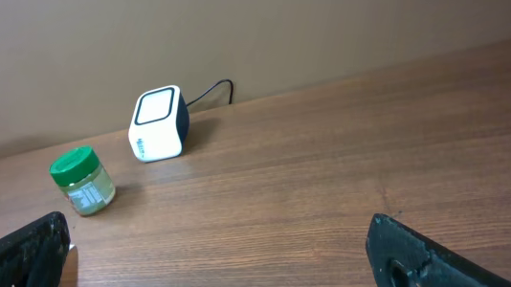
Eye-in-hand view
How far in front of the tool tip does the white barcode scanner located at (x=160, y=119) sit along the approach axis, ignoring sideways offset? 0.400m
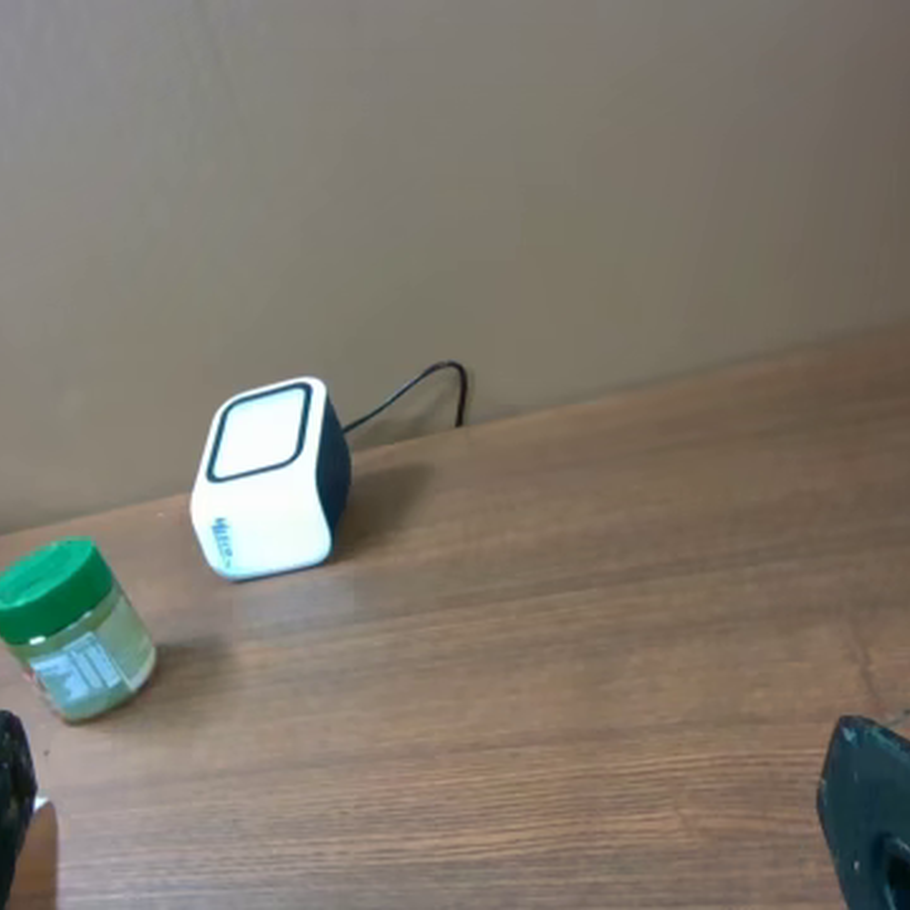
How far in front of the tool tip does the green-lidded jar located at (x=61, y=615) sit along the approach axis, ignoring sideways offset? 0.280m
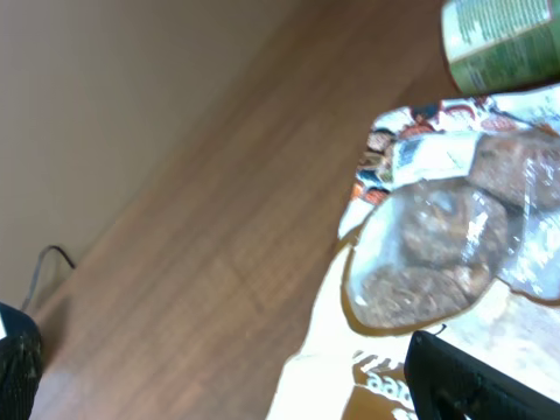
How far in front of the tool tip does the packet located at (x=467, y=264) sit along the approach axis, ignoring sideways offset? 0.095m
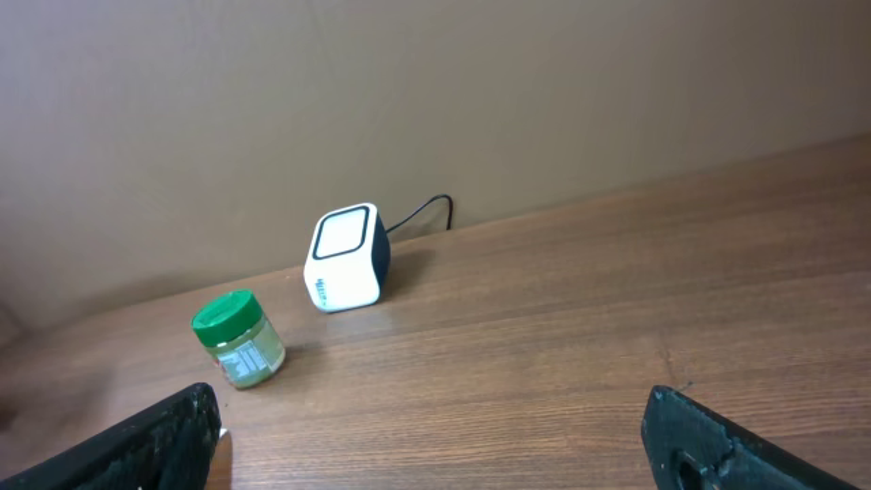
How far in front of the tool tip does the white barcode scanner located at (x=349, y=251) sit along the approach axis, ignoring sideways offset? 0.400m
